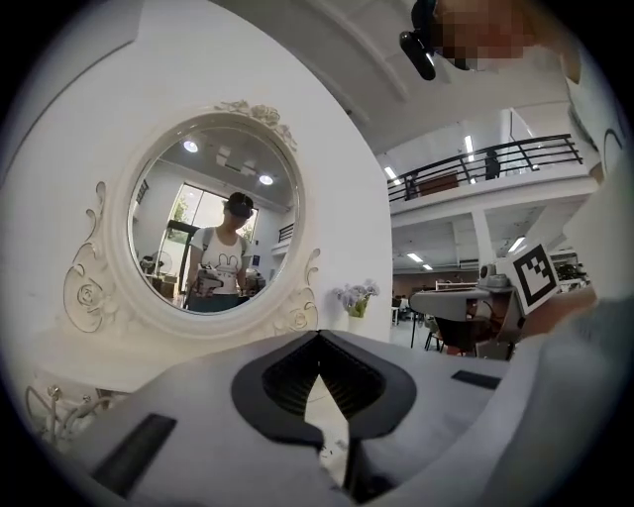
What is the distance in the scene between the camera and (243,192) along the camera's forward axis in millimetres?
395

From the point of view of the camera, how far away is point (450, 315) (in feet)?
0.445

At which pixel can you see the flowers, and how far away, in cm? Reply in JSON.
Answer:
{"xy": [356, 296], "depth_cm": 45.3}

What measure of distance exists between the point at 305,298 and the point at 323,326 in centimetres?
15.1

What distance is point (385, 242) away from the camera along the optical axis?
97.1 cm

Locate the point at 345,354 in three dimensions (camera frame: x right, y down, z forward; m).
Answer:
(0.015, 0.056, 0.073)

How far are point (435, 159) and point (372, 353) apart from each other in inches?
227.07

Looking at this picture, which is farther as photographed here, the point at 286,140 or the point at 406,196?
the point at 406,196

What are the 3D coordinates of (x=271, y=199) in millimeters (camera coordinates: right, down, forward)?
(-146, -170, 452)

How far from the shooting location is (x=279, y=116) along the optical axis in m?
0.415

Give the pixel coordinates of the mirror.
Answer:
(214, 223)

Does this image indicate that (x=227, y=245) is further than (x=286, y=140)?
No

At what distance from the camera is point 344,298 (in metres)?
0.496

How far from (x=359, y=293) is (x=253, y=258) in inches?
13.35

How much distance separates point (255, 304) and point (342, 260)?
1.232 ft

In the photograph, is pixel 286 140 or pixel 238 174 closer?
pixel 238 174

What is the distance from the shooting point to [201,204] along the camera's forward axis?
1.041 ft

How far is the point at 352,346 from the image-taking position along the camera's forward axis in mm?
78

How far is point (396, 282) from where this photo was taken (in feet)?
19.055
